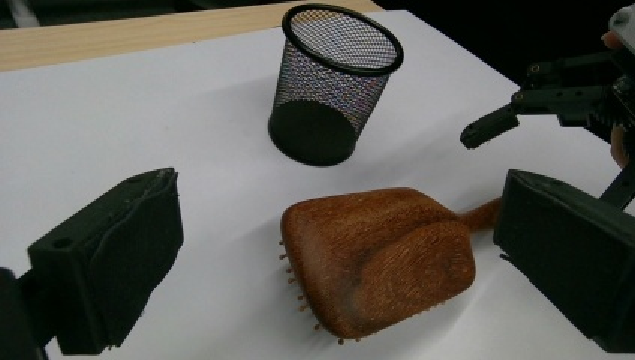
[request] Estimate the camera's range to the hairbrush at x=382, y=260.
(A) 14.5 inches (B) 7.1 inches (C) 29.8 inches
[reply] (B) 7.1 inches
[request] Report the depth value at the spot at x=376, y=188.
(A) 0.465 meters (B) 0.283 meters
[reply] (B) 0.283 meters
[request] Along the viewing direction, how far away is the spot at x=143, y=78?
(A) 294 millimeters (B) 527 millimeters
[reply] (A) 294 millimeters
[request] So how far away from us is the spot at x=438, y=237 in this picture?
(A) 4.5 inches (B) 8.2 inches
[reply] (B) 8.2 inches
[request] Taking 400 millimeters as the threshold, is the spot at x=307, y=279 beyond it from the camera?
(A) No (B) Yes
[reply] (A) No
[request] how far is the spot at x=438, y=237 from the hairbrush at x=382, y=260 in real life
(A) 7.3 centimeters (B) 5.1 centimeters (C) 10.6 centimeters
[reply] (B) 5.1 centimeters
